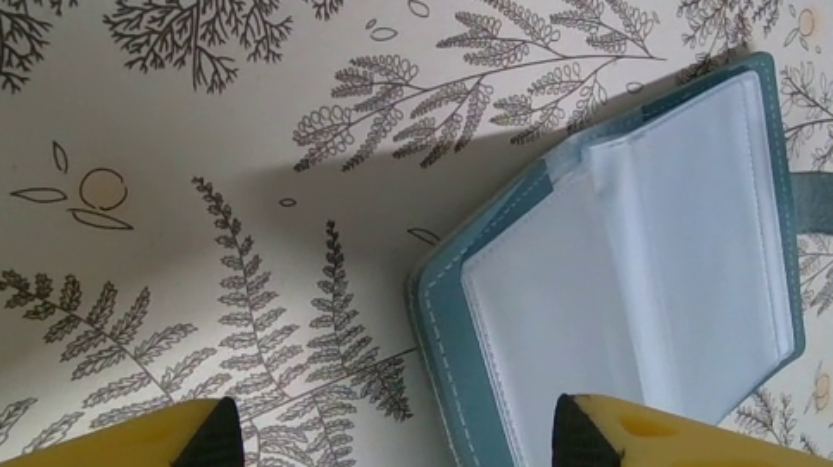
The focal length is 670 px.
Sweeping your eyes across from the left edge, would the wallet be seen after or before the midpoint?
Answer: After
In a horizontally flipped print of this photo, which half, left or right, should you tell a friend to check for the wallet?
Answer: Left
